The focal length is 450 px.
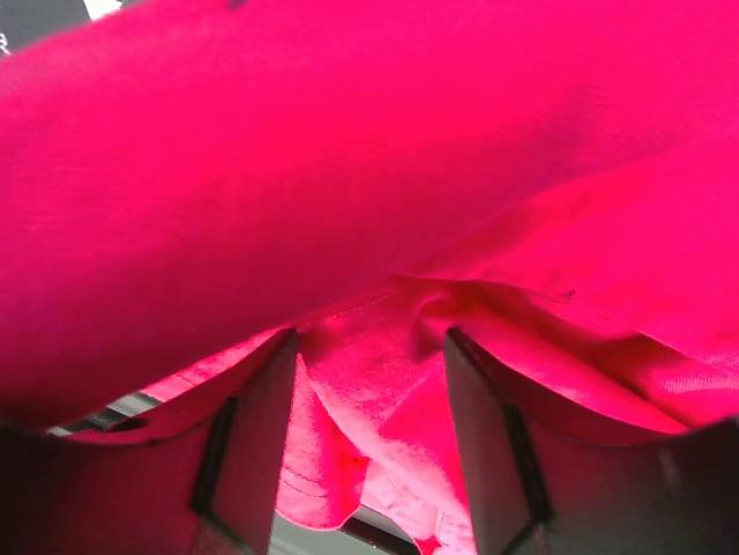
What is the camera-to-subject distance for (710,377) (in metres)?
0.14

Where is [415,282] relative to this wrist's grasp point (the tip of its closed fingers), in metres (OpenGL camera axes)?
(0.016, 0.019, -0.006)

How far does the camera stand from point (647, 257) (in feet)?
0.43

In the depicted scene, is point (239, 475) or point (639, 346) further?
point (639, 346)

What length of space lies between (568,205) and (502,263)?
1.00 inches

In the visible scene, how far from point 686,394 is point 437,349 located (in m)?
0.08

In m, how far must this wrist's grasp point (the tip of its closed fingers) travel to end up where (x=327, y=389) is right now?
0.03

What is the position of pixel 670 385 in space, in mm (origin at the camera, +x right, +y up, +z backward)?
(97, -34, -146)

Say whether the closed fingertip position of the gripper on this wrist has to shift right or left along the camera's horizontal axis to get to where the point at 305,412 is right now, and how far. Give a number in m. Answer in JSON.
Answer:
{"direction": "left", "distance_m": 0.024}

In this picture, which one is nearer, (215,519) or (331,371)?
(215,519)

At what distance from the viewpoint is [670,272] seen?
131mm

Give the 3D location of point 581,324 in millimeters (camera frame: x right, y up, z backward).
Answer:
(70, -14, -151)

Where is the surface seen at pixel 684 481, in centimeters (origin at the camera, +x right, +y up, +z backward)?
(2.6, -1.7, -3.7)

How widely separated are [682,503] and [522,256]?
107 millimetres

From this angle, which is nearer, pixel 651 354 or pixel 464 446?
pixel 464 446

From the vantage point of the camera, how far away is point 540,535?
66 millimetres

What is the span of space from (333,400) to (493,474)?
8.7 cm

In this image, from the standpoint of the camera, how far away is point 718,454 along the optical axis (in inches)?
1.33

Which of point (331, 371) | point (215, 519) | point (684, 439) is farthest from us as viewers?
point (331, 371)

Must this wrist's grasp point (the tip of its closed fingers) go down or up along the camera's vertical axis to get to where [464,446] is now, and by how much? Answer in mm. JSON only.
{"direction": "down", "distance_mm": 20}

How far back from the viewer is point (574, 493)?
5.3 cm

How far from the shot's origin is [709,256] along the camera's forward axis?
127 mm

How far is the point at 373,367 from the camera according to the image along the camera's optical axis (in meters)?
0.16

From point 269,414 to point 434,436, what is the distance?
0.08 m

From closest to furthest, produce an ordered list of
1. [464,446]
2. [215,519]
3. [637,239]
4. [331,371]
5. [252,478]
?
[215,519] < [252,478] < [464,446] < [637,239] < [331,371]

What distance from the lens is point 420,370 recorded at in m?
0.16
